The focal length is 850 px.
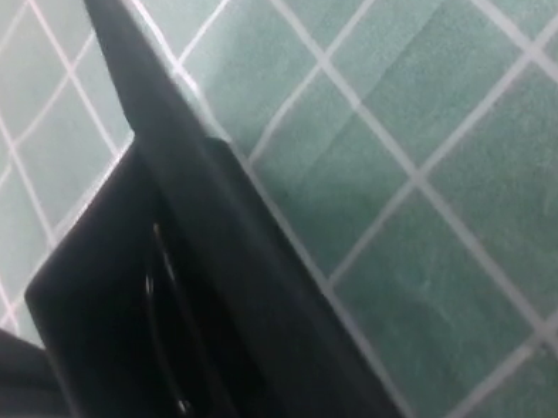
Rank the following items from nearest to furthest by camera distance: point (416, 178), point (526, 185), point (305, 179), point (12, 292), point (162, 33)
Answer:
point (526, 185), point (416, 178), point (305, 179), point (162, 33), point (12, 292)

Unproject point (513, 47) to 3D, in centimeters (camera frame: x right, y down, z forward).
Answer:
(5.3, -3.7, 19.1)

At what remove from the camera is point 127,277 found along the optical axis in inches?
9.29

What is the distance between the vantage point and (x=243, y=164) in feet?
0.811

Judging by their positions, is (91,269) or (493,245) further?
(91,269)

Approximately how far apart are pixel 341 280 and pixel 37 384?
0.300ft

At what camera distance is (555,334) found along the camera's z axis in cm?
17.7

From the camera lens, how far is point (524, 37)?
190mm

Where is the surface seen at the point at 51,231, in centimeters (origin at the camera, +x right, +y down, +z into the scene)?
(-8.1, 0.8, 31.2)

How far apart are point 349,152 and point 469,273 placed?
0.047 meters

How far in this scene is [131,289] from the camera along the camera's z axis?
23.6 cm

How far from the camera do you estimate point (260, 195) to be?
0.241m

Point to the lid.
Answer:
(209, 225)

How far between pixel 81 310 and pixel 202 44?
90 mm

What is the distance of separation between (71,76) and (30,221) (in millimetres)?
56

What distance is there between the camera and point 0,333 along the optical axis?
9.74 inches

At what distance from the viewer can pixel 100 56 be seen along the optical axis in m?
0.306

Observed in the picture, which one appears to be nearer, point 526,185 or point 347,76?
point 526,185
